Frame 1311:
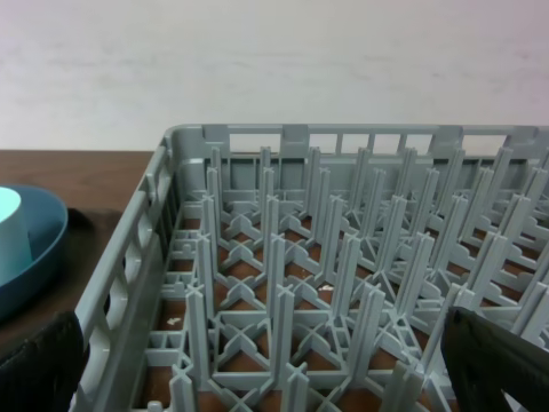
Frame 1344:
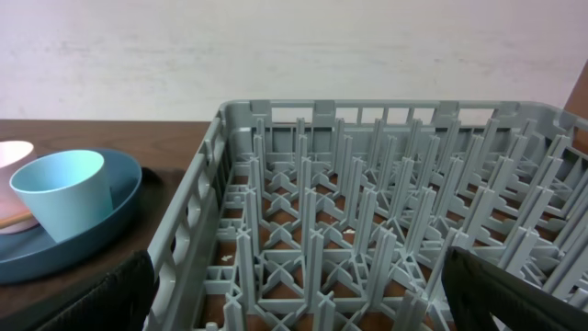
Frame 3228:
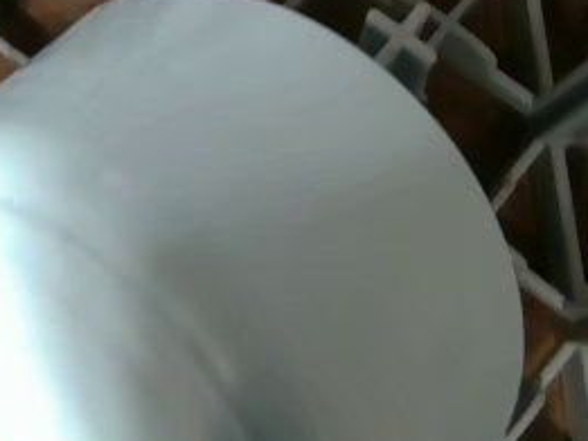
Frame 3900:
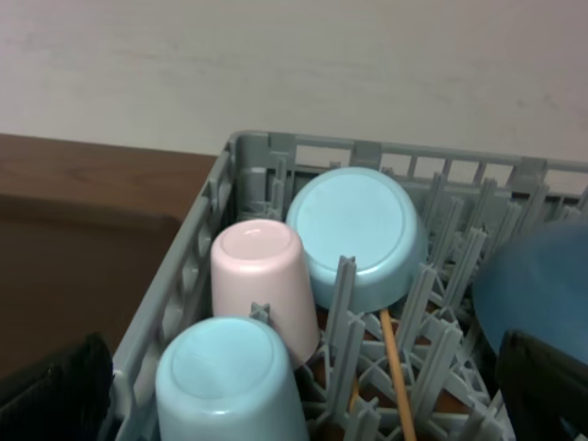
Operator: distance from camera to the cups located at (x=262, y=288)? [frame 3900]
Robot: About 228 millimeters.
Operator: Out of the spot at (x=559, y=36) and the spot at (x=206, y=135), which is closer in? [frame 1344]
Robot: Pretty sure it's the spot at (x=206, y=135).
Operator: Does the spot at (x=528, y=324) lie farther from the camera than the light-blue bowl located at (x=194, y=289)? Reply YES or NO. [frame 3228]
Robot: YES
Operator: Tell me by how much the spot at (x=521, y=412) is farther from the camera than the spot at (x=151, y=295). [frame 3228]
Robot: 86 millimeters more distance.
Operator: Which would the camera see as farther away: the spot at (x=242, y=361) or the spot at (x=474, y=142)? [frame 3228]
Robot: The spot at (x=474, y=142) lies farther out.
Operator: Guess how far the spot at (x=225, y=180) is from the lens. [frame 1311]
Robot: Around 447 millimeters.
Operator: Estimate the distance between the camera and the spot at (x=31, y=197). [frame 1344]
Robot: 260 millimeters, roughly.
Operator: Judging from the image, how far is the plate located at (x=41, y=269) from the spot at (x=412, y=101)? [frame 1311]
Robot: Somewhere around 533 millimeters.
